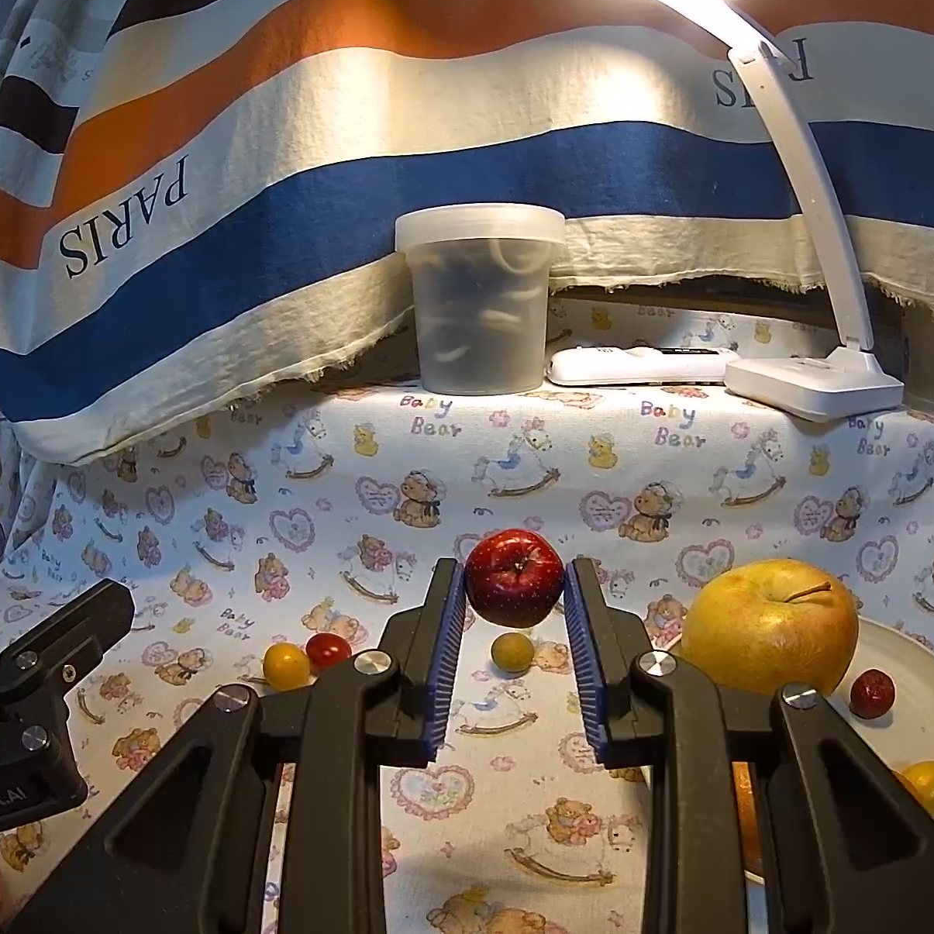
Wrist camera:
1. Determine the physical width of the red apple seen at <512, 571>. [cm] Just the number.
2.5
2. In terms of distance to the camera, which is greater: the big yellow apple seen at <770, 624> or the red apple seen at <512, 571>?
big yellow apple
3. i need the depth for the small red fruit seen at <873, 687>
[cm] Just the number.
17.1
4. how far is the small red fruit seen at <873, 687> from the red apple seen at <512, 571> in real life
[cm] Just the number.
21.5
